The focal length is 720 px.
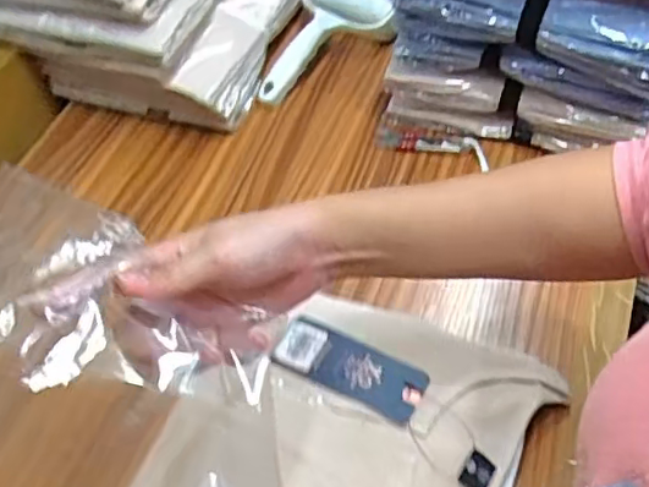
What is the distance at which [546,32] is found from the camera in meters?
0.607

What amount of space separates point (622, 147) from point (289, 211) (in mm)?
197

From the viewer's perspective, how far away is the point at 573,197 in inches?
15.84

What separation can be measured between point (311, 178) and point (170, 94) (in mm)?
162

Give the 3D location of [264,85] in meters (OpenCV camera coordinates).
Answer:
(-0.063, -0.169, 0.768)

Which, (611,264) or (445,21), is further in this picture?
(445,21)

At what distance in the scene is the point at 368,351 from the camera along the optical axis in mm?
559

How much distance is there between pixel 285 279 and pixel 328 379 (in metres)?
0.174

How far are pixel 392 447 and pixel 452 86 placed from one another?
35.7cm

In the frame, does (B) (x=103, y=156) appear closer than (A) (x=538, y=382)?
No

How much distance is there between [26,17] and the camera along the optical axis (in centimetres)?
72.2

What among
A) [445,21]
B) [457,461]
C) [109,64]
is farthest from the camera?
[109,64]

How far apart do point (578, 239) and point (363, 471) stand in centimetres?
22.9

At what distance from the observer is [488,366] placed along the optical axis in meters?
0.551

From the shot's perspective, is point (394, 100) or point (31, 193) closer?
point (31, 193)

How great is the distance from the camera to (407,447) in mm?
519

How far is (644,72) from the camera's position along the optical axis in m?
0.584

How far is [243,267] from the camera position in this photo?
382mm

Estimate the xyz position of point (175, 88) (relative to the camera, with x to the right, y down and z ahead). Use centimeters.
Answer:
(-14.5, -15.2, 71.3)

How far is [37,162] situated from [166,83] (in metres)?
0.145

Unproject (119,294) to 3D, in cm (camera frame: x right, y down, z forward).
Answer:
(-10.2, 2.5, 37.0)

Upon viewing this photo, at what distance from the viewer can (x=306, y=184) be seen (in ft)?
2.405

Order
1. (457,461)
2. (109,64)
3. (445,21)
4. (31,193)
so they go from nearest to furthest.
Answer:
(31,193)
(457,461)
(445,21)
(109,64)
